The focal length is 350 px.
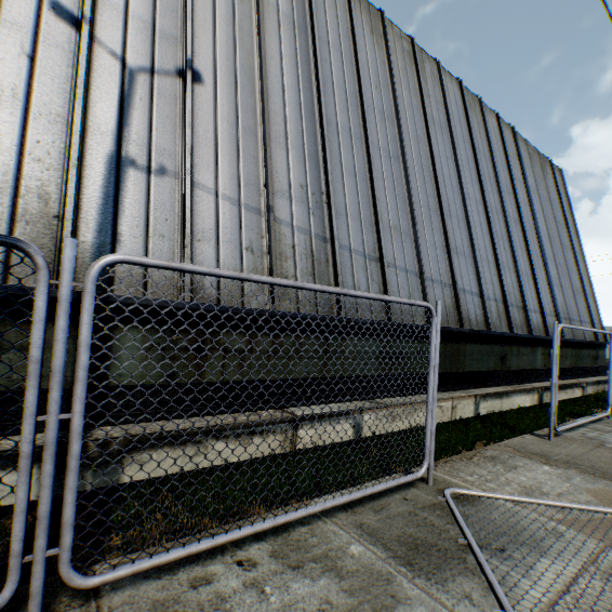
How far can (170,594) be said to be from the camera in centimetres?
221

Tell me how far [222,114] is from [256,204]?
5.56 ft

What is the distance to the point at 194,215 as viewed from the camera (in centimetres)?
533

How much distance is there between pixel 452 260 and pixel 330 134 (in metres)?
4.66

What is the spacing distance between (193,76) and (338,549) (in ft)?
23.0

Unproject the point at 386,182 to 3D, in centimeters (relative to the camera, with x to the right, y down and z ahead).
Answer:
(201, -308, 871)

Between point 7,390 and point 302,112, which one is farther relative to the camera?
point 302,112

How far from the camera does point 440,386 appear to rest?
8487 millimetres

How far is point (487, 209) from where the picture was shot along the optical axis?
38.8 feet

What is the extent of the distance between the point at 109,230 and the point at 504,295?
11.1 metres

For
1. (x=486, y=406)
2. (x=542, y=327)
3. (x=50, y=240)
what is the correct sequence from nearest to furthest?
1. (x=50, y=240)
2. (x=486, y=406)
3. (x=542, y=327)

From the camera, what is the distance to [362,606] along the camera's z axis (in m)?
2.22

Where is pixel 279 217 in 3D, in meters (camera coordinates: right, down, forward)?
(-0.48, -1.60, 6.35)

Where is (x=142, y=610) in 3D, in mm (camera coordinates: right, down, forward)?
(-1002, 1863, 2076)

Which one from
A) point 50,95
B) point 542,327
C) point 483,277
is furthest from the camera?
point 542,327

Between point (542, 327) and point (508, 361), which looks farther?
point (542, 327)

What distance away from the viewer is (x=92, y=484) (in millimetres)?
2086

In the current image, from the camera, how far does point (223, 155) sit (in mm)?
5935

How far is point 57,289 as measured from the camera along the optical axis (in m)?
3.85

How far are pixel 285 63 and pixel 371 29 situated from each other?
4426 millimetres

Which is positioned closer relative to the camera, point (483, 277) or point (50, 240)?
point (50, 240)

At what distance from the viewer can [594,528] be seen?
10.9 feet

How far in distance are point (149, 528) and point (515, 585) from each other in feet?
9.99
